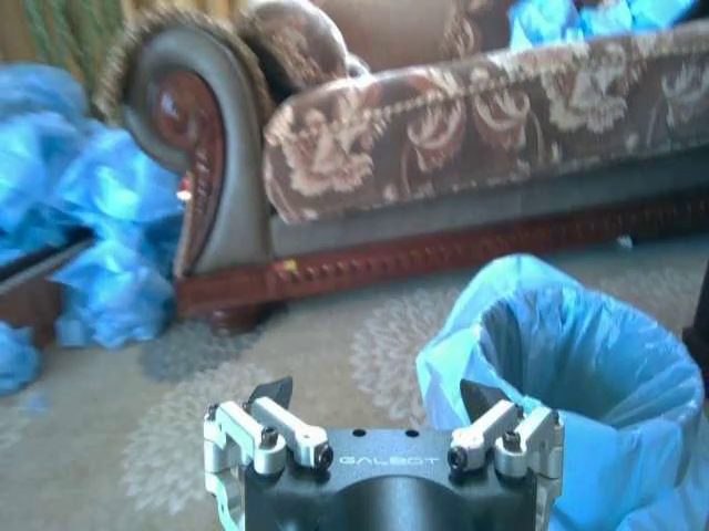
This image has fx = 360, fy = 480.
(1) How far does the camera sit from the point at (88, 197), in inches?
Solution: 43 inches
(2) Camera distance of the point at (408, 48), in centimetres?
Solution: 154 centimetres
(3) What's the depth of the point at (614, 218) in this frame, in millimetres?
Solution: 1002 millimetres
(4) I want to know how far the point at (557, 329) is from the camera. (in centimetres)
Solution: 49 centimetres
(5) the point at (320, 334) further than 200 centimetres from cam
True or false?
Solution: false
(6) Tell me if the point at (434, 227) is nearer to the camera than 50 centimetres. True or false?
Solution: false
